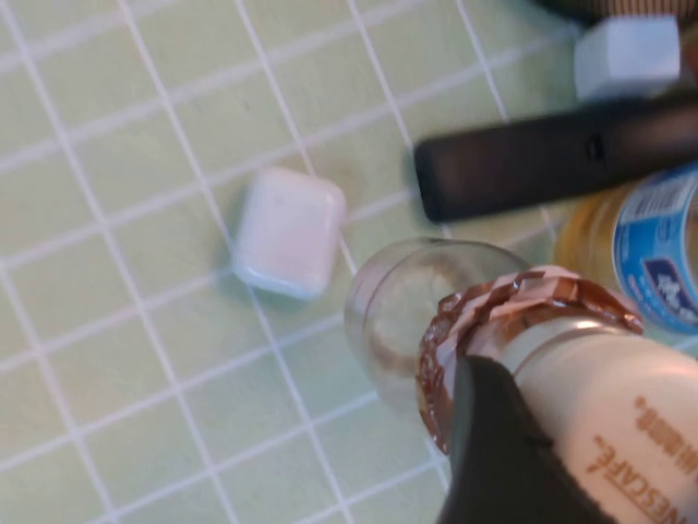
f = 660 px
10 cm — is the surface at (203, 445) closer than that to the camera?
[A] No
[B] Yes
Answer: A
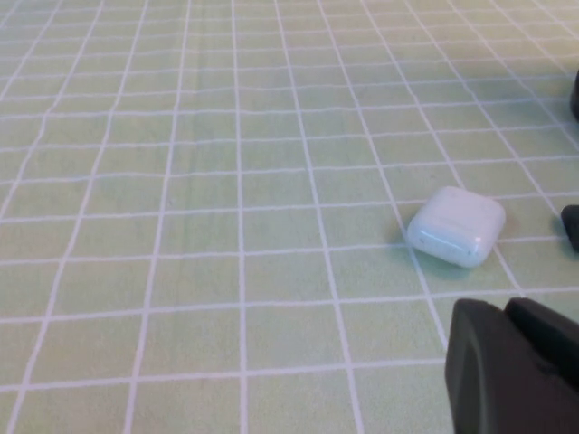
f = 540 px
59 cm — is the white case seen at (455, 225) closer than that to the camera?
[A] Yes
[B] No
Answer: A
